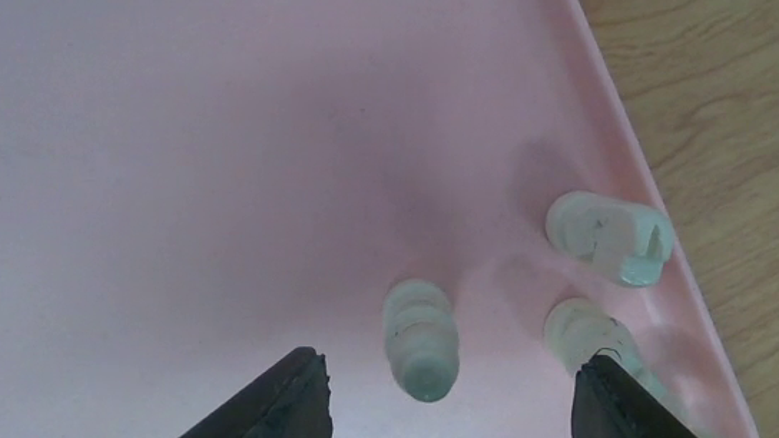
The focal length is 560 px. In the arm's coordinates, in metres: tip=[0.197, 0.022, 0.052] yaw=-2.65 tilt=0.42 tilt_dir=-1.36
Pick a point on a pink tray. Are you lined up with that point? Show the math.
Pink tray: pixel (300, 78)
Where the gripper would land: (456, 381)
Offset right in the image ≈ -0.033 m
Offset up in the image ≈ 0.057 m
Image right, in the arm's axes = (cos(yaw), sin(yaw)) = (cos(-2.65), sin(-2.65)) = (-0.882, -0.472)
Image up, in the arm's axes = (-sin(yaw), cos(yaw)) = (0.472, -0.882)
Move = offset right × image right + offset up × image up = -0.033 × (-0.882, -0.472) + 0.057 × (0.472, -0.882) = (0.056, -0.035) m
New position = tip + move = (0.197, 0.022) + (0.056, -0.035) = (0.253, -0.013) m
Distance to move = √(0.056² + (-0.035)²) = 0.066 m
Lined up (within 0.02 m)? 0.066 ≥ 0.02, so no
